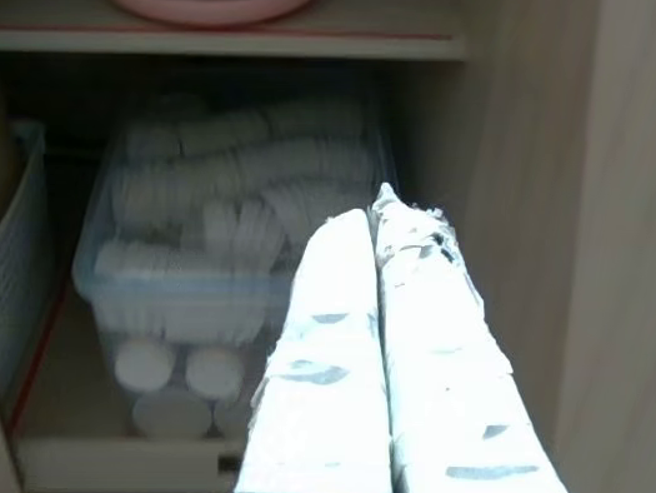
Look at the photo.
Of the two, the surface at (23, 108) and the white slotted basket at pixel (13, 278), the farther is the surface at (23, 108).
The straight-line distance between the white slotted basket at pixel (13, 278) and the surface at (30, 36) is 302mm.
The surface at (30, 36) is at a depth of 630mm.
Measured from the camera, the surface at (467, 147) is 613mm away.
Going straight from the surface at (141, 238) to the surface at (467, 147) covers 331mm.
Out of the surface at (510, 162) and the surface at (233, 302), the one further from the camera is the surface at (233, 302).
